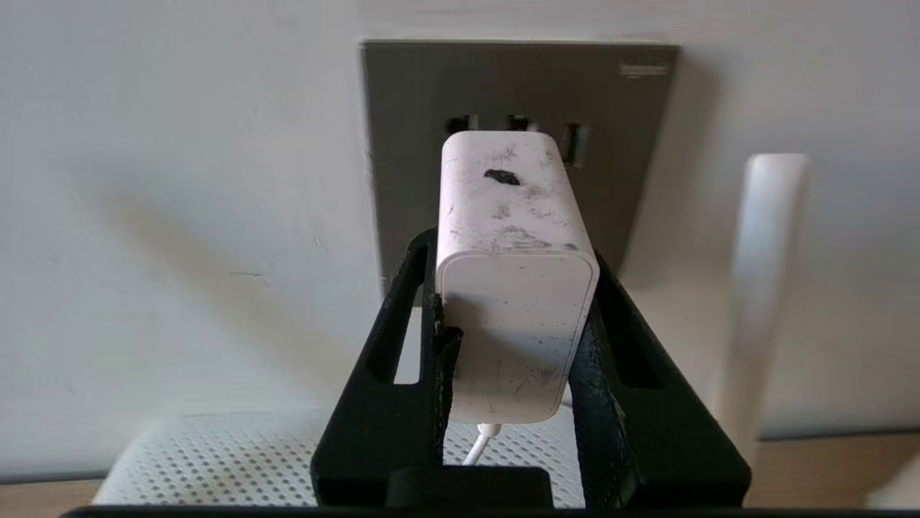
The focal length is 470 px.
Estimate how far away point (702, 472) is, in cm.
6.5
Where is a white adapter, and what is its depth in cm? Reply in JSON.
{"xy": [515, 272], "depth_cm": 8.8}
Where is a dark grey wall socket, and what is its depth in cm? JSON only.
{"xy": [579, 92], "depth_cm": 13.5}
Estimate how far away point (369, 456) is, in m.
0.068
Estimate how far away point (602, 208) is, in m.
0.156
